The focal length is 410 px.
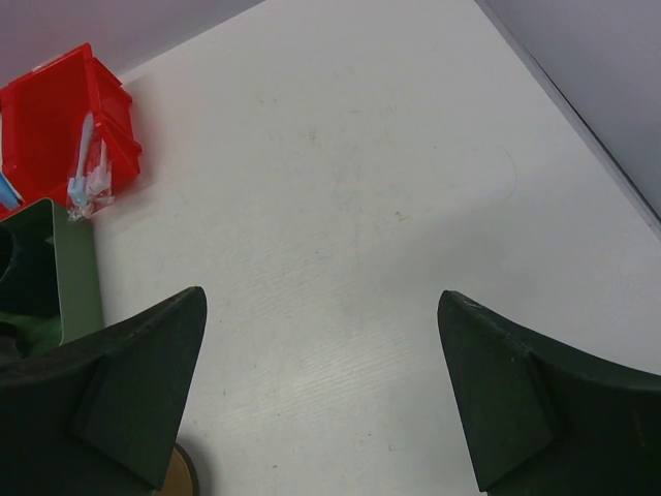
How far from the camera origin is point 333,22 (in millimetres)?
507

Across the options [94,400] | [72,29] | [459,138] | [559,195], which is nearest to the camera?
[94,400]

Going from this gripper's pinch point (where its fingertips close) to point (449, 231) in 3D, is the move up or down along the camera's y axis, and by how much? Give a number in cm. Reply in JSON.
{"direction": "up", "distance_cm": 3.2}

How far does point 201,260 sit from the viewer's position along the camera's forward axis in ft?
1.433

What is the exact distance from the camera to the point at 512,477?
9.0 centimetres

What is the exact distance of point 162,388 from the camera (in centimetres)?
11.1

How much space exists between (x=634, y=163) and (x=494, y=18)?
221mm

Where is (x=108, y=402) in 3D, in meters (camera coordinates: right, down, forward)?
(-0.046, 0.032, 0.084)

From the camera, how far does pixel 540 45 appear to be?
43.1 cm

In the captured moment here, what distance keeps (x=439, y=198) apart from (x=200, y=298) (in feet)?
0.972

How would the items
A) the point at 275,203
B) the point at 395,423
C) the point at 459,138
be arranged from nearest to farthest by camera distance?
the point at 395,423 → the point at 459,138 → the point at 275,203

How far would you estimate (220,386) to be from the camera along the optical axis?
0.383 metres

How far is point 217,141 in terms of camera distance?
0.489 meters

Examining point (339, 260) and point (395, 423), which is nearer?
point (395, 423)

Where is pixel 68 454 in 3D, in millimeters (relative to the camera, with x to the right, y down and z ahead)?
(-46, 37, 71)

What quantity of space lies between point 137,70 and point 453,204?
478mm

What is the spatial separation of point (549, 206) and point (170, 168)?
0.415m

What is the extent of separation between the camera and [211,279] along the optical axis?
0.426 meters

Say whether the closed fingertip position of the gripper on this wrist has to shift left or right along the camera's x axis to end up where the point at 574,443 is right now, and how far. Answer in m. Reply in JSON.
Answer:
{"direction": "right", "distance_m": 0.044}

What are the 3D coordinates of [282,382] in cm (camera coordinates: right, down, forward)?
(-4.2, 12.4, 37.0)

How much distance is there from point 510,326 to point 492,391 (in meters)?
0.017

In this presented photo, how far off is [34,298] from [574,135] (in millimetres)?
566

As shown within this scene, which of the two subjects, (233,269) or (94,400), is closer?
(94,400)

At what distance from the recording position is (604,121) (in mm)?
385

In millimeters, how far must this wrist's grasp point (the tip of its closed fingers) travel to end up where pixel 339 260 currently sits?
247

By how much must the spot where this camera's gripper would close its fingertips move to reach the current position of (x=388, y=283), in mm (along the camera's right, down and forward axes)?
(59, 15, 227)
